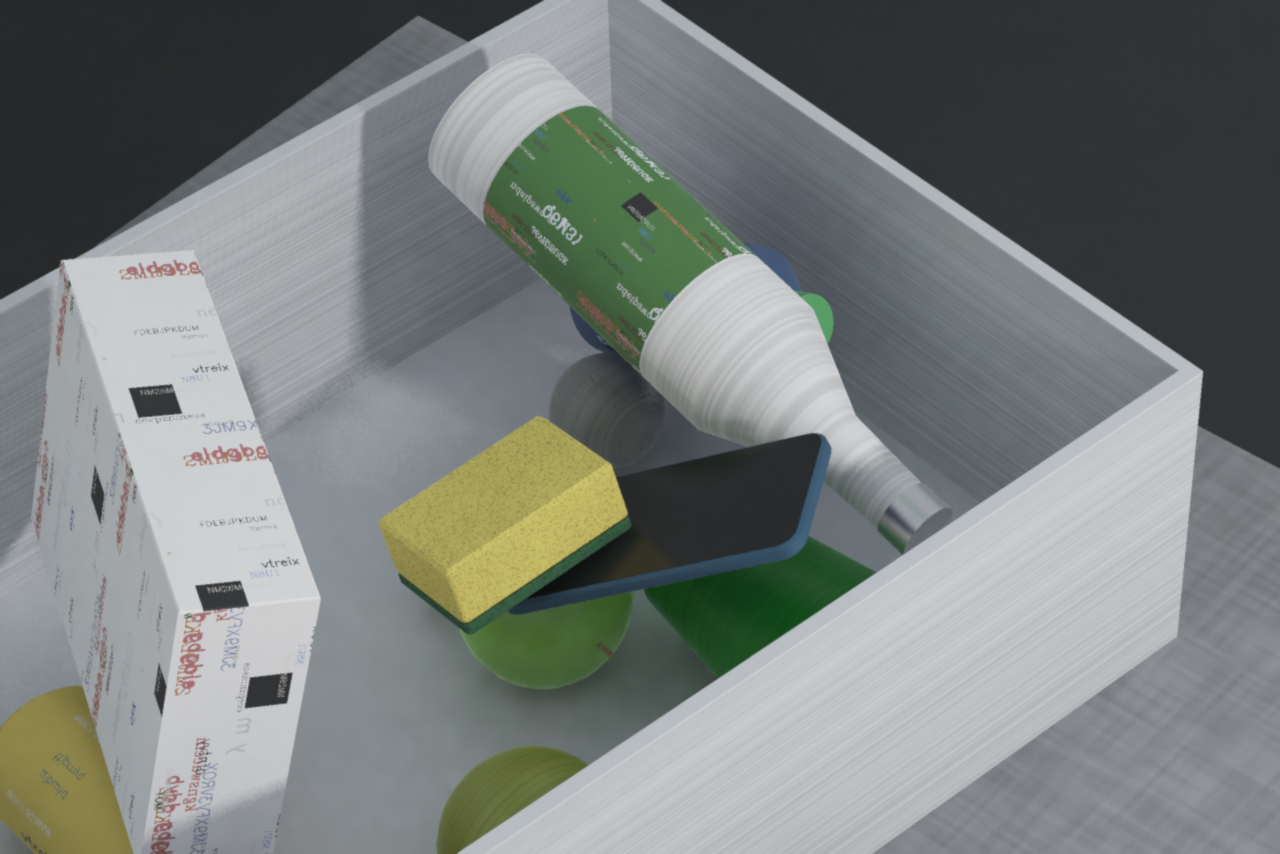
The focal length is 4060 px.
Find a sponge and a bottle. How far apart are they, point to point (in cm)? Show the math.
Sponge: pixel (505, 524), depth ≈ 175.9 cm
Bottle: pixel (663, 281), depth ≈ 182.8 cm
Gap across the image ≈ 12.8 cm
Depth gap = 182.8 - 175.9 = 6.9 cm
Distance = sqrt(gap across the image^2 + depth gap^2) = sqrt(12.8^2 + 6.9^2) = 14.5 cm
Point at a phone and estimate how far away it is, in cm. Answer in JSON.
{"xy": [701, 521], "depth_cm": 177.3}
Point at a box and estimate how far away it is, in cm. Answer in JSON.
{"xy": [171, 556], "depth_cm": 162.6}
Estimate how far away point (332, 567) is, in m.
1.94
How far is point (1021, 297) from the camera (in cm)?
185.2
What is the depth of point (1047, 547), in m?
1.77
